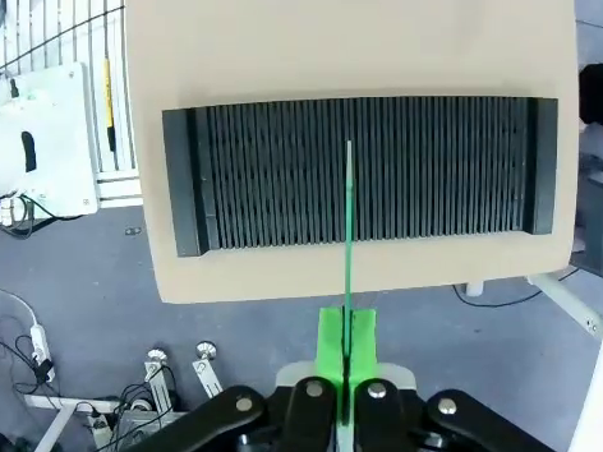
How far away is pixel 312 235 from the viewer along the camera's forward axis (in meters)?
0.568

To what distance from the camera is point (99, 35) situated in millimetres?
641

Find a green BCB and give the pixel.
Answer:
(349, 229)

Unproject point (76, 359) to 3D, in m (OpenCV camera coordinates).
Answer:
(-0.933, 0.549, 1.677)

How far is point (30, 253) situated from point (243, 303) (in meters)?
0.861

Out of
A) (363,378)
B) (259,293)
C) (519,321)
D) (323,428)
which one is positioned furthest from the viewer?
(519,321)

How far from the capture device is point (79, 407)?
1.705m

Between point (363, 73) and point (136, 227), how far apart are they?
1.203 metres

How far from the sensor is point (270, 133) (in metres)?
0.534

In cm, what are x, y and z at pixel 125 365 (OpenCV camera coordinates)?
(-70.4, 55.5, 167.8)

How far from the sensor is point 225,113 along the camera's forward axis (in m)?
0.526

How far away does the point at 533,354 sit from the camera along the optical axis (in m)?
1.671

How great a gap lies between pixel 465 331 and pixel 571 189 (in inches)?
46.54

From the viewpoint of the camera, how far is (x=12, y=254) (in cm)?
156.0

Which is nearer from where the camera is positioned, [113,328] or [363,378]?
[363,378]

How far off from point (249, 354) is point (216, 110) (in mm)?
1285

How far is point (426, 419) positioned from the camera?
0.099m

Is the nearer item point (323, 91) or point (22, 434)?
point (323, 91)
